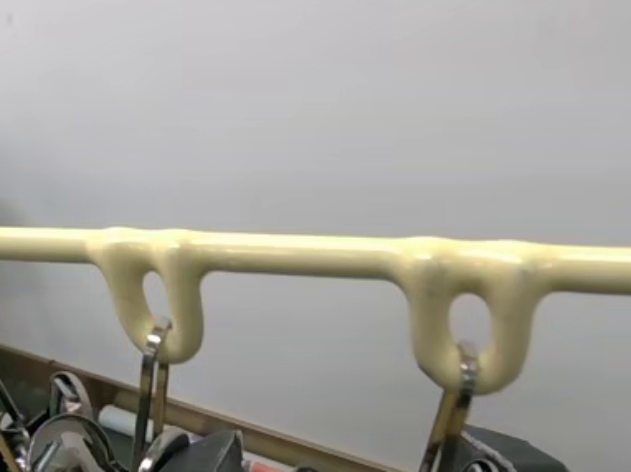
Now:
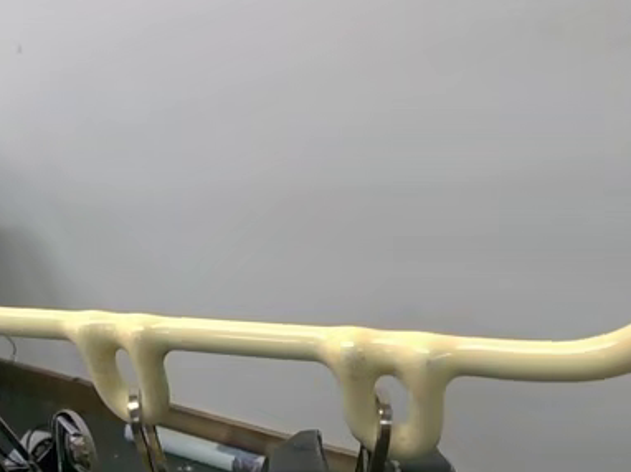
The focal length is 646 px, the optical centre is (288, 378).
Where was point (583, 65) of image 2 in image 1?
[580, 72]
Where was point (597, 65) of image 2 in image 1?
[593, 73]
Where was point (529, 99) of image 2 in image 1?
[524, 104]
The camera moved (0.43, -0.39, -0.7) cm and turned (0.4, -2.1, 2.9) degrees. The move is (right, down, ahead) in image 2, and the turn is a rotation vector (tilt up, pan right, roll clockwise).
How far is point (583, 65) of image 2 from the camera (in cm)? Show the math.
Same point in image 1: (580, 72)
Lens distortion: small
With the camera's turn undone = (580, 72) rotated by (-0.4, 2.1, -2.9) degrees = (592, 57)
Parallax in x = 592 - 583 = 9 px, too small to triangulate
Depth by eye ≈ 60.8 cm
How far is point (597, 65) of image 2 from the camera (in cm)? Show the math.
Same point in image 1: (593, 73)
Lens distortion: small
With the camera's turn undone = (593, 73) rotated by (-0.4, 2.1, -2.9) degrees = (605, 57)
Parallax in x = 605 - 597 = 8 px, too small to triangulate
Depth by eye ≈ 60.3 cm
